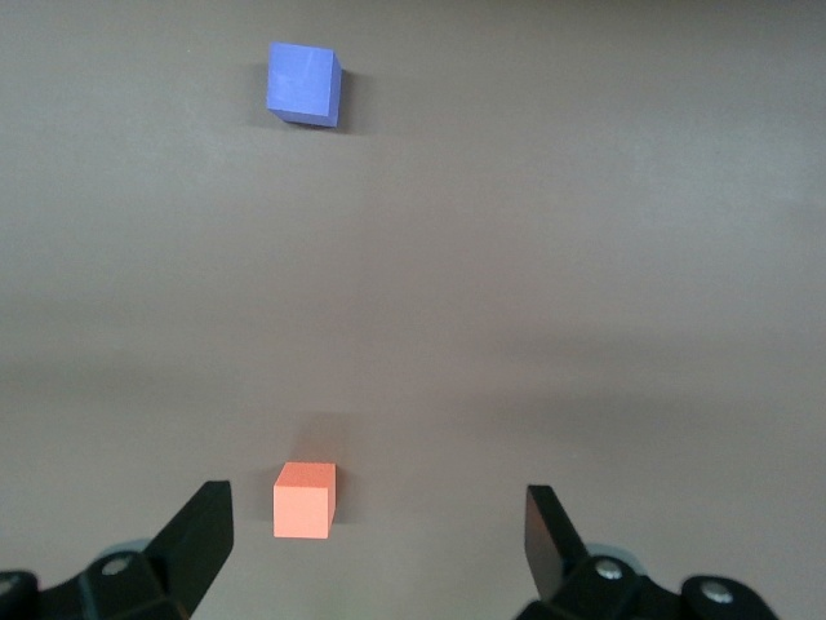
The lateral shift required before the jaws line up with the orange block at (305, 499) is 110 mm left.
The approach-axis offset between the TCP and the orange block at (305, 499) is 375 mm.
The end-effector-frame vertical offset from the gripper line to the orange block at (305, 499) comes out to 194 mm down.
